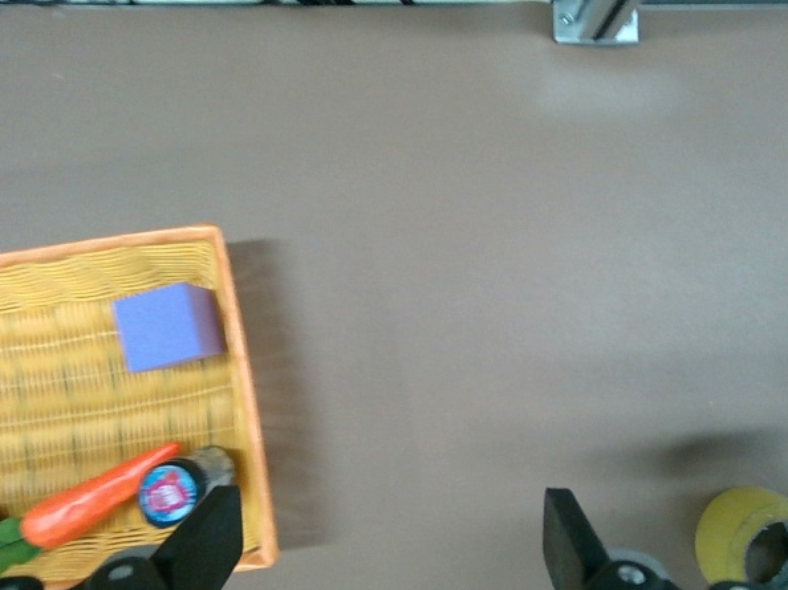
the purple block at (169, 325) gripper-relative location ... Left: 7.7 in, up: 1.5 in and forward: 9.9 in
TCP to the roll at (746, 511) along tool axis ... 10.5 in
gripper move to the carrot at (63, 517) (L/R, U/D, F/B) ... Left: 11.7 in, down: 4.9 in and forward: 10.1 in
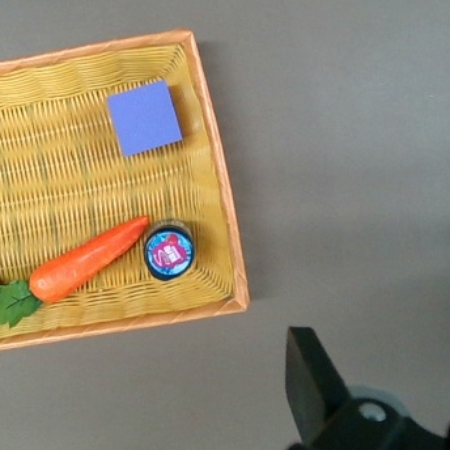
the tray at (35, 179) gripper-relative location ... Left: 5.3 in, up: 0.5 in and forward: 15.4 in
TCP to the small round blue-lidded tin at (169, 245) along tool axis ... 12.1 in
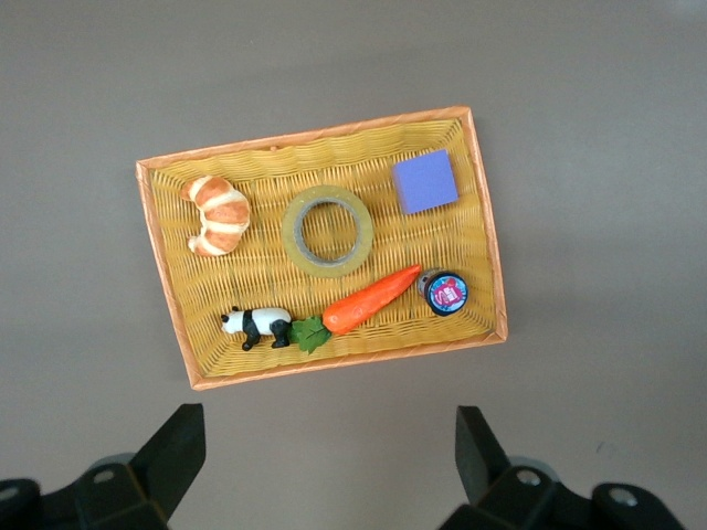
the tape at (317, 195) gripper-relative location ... Left: 1.5 in, up: 4.7 in and forward: 13.9 in
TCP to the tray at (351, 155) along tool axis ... 15.1 in
